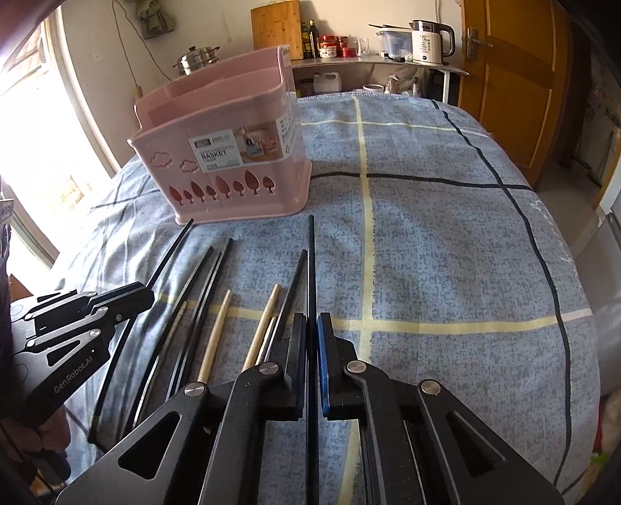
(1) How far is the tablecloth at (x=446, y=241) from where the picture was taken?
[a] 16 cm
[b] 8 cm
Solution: [a] 16 cm
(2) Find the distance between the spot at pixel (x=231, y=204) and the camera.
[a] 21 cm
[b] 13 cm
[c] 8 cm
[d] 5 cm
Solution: [a] 21 cm
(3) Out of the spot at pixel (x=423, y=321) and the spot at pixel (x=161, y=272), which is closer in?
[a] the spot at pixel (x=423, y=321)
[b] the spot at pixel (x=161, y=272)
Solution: [a] the spot at pixel (x=423, y=321)
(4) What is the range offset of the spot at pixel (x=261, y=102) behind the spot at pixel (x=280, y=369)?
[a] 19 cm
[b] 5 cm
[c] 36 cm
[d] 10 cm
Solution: [b] 5 cm
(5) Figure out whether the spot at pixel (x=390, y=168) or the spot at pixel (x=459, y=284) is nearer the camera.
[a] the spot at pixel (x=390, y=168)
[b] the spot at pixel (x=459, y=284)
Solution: [b] the spot at pixel (x=459, y=284)
